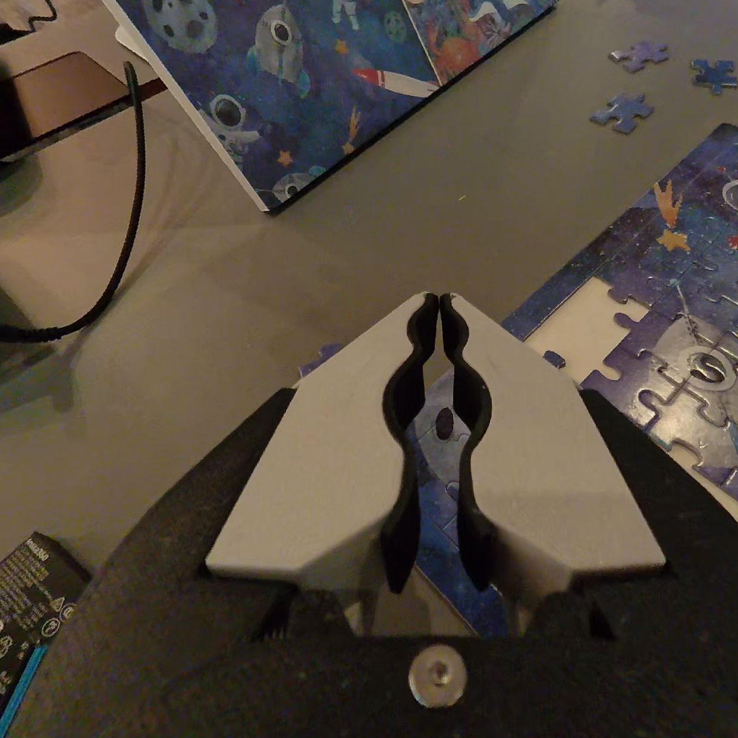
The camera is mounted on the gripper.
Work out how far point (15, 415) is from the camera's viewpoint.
about 0.239 m
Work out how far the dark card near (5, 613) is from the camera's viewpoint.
about 0.180 m
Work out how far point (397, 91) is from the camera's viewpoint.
about 0.294 m
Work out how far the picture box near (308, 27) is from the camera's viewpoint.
about 0.261 m
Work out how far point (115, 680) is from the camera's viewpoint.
about 0.060 m
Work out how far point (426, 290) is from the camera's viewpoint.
about 0.231 m
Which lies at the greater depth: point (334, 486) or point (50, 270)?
point (50, 270)
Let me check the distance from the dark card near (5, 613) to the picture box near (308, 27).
about 0.289 m
